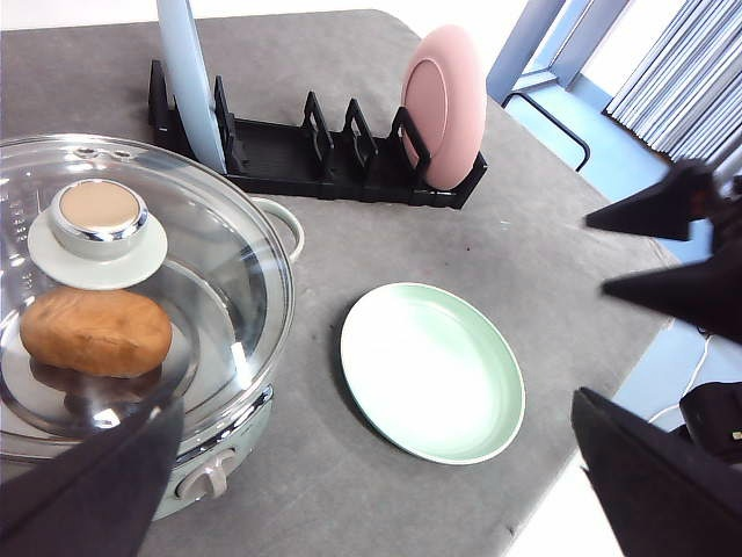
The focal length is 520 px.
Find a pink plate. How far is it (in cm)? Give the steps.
Pixel: (442, 105)
Edges: (444, 26), (444, 190)
Span in the image = 190 - 26 = 164 px
Actual span ≈ 19.7 cm
Distance from the camera = focal length · actual span / span in the image = 520 · 19.7 / 164 = 62.5 cm
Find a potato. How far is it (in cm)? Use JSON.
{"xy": [95, 330], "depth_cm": 34.4}
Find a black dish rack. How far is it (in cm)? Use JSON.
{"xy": [313, 156], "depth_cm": 68.8}
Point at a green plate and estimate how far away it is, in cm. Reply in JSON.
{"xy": [430, 373], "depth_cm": 55.6}
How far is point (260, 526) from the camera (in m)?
0.401
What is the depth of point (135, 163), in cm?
39.8
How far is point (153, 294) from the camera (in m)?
0.450
